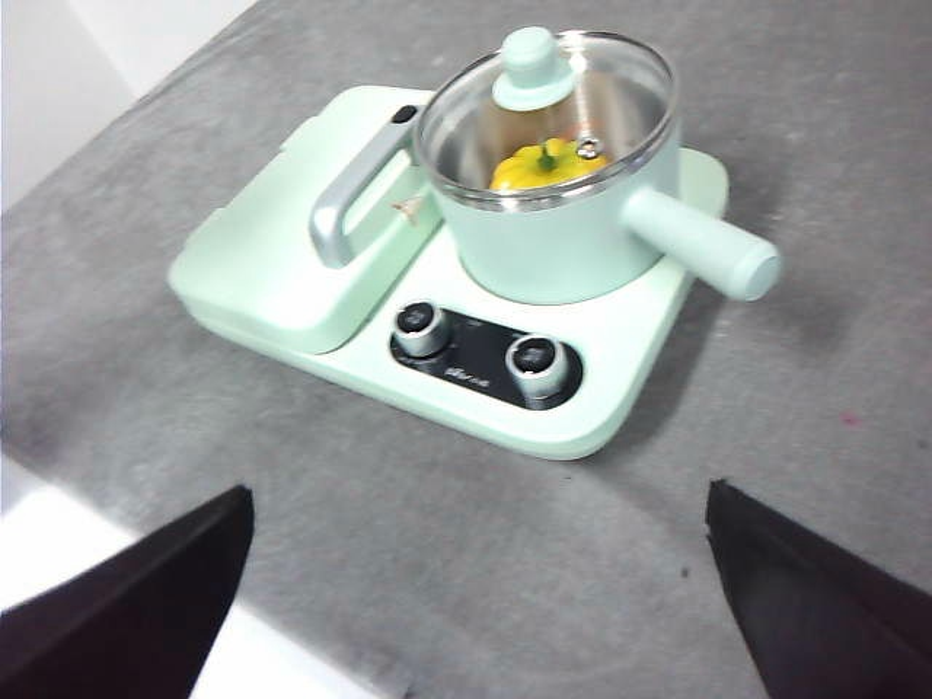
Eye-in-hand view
In image terms, to be aligned with the gripper, the long side handle at pixel (331, 207) must travel to the right.
Toward the lid at pixel (597, 91), the long side handle at pixel (331, 207) must move in the image in this vertical direction: up.
The lid at pixel (597, 91) sits, compared with the long side handle at pixel (331, 207), to the right in the photo.
